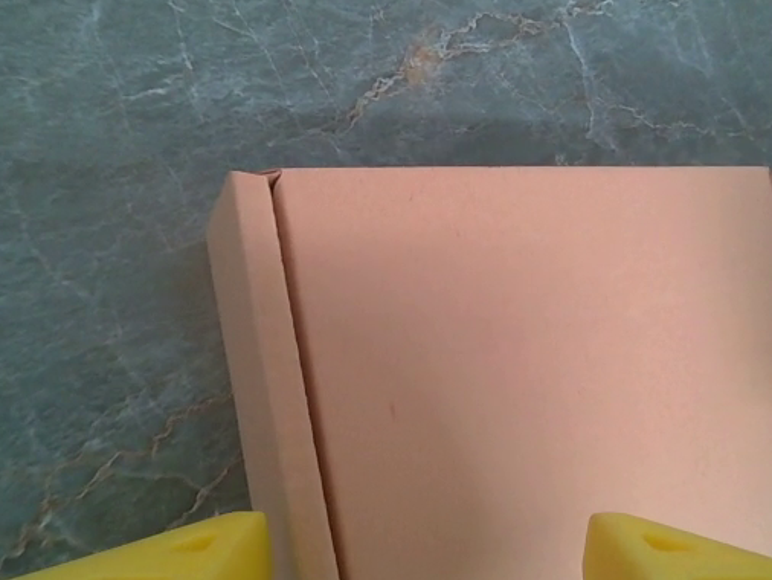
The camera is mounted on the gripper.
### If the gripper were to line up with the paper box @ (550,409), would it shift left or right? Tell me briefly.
I'm going with right.

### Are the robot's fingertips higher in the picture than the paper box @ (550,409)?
No.

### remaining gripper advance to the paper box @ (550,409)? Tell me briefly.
2.9 centimetres forward.

